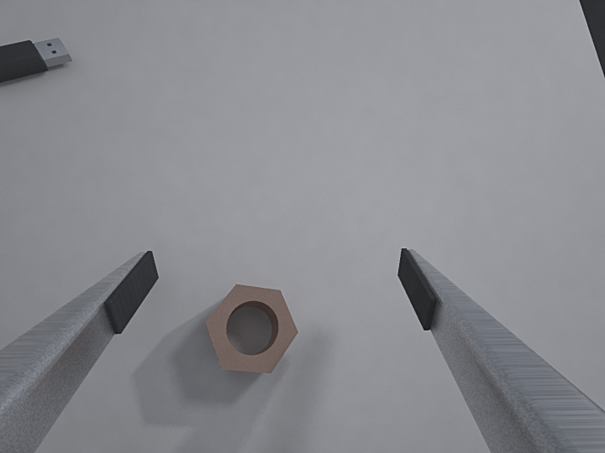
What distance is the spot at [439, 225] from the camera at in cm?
19.0
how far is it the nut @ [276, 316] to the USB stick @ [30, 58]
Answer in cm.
16.9
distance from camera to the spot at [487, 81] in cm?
25.2
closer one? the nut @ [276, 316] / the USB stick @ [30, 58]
nut
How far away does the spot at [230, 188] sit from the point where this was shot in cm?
16.5
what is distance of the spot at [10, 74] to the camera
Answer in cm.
15.2
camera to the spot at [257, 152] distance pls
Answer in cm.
17.7
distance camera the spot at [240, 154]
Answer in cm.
17.4
